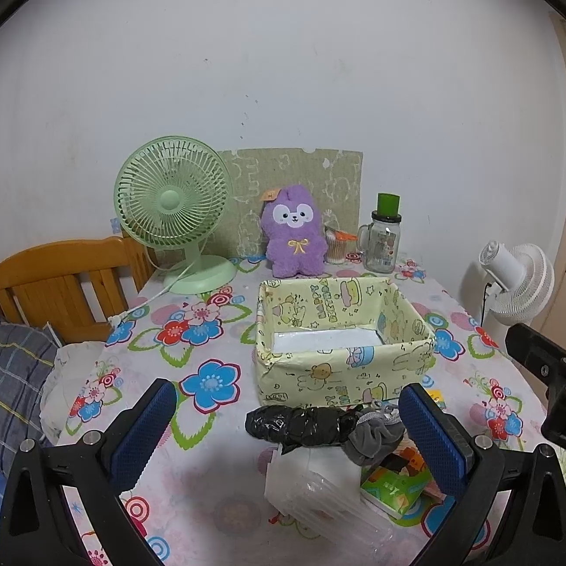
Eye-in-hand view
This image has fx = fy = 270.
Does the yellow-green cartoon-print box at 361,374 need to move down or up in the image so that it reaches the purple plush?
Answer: Up
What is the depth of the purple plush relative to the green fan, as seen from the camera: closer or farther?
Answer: Farther
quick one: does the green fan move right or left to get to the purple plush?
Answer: Right
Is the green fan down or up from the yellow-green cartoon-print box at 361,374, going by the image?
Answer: Up
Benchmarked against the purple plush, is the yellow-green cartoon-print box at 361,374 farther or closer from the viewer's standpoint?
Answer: Closer
